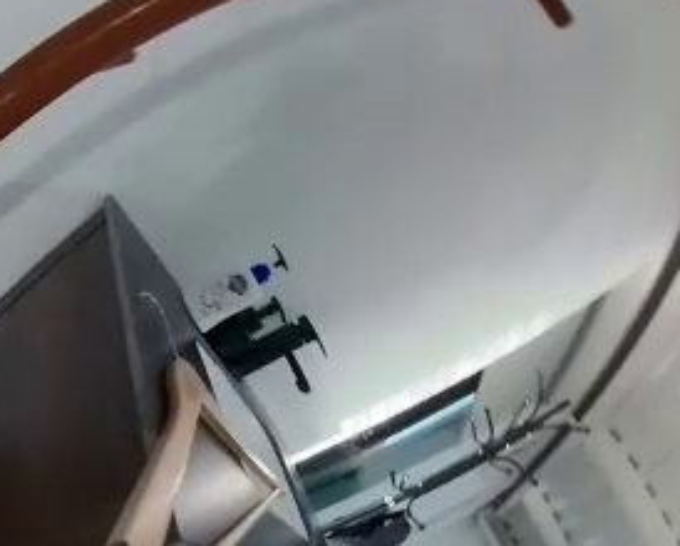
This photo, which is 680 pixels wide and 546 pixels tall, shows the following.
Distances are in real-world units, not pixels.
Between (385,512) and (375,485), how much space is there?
5.028ft

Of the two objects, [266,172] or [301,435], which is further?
[301,435]

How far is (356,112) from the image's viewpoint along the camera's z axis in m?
0.631

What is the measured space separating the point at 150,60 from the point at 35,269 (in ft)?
1.089

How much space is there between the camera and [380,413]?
130.3 cm

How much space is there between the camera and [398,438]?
2112 mm

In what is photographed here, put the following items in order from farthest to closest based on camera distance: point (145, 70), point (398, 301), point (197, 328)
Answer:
point (398, 301) → point (197, 328) → point (145, 70)

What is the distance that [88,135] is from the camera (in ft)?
1.411

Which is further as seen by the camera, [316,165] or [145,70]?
[316,165]

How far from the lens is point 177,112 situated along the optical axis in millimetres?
486

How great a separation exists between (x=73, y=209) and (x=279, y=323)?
41.8cm

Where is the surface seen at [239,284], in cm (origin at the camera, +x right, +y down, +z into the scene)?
(-15.1, 1.3, 57.4)

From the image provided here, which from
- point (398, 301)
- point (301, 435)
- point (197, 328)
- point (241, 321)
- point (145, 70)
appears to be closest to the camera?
point (145, 70)

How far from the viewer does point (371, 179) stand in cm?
71.7

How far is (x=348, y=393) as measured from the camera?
111.4cm

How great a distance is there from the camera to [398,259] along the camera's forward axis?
870mm

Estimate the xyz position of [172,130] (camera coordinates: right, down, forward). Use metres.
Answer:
(-0.211, -0.206, 0.494)

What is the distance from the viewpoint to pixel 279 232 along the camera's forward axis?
2.217ft

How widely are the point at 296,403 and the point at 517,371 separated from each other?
1.741 meters

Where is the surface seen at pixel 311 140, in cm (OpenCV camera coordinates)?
(-3.7, -20.7, 61.7)

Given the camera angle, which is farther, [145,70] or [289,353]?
[289,353]

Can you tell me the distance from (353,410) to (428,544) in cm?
385.3

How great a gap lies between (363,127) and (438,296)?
0.517 metres
